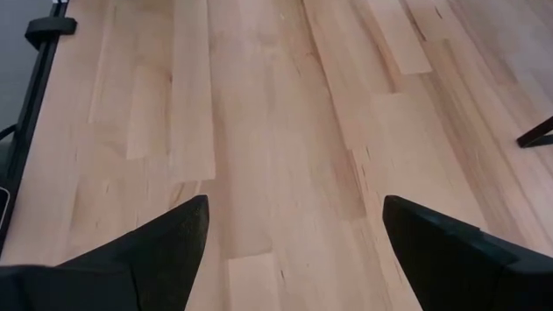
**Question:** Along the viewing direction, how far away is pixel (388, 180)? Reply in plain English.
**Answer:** Its depth is about 0.284 m.

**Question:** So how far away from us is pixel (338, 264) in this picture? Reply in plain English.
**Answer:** Close to 0.247 m.

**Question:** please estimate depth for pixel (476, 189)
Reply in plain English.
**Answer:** About 0.280 m.

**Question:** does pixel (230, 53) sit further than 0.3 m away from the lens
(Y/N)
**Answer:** Y

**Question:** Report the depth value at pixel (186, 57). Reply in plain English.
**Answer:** I'd estimate 0.355 m.

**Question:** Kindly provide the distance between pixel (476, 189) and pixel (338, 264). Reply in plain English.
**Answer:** Roughly 0.160 m in a straight line.

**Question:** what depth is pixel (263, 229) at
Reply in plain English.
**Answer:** Looks like 0.260 m.

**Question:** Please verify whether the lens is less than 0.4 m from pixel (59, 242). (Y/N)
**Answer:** Y

